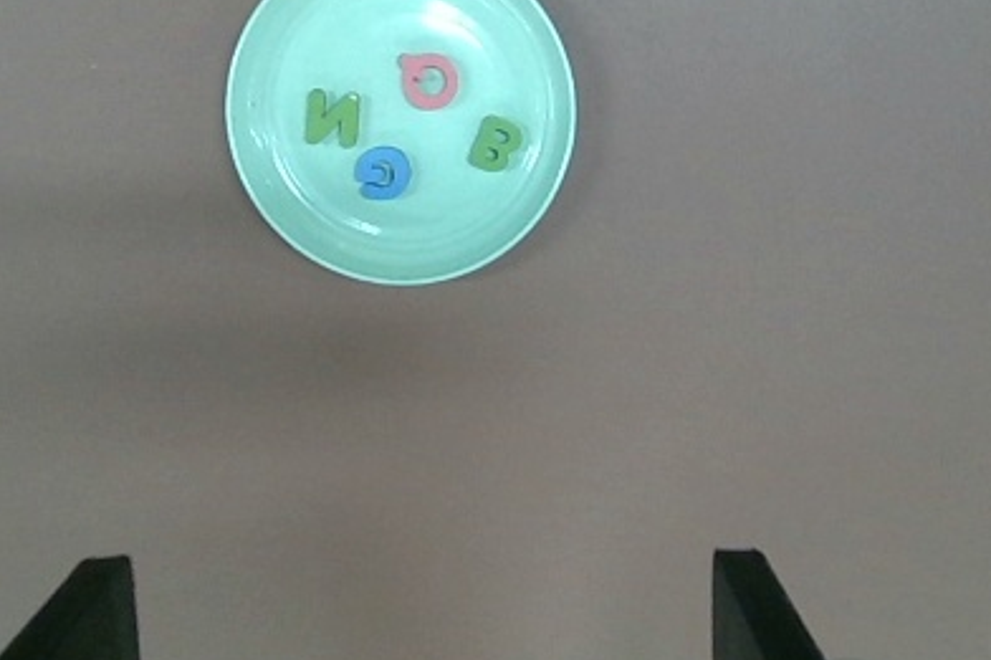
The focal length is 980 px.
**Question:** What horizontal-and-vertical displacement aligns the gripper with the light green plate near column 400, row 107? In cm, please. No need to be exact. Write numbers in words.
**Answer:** left by four centimetres and up by seven centimetres

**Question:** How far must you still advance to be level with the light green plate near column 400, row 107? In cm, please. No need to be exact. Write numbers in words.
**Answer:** forty-two centimetres

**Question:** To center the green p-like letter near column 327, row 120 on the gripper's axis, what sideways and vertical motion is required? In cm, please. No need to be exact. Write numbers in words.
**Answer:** left by eight centimetres and up by seven centimetres

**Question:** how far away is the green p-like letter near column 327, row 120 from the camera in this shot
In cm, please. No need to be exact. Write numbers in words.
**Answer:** fifty-seven centimetres

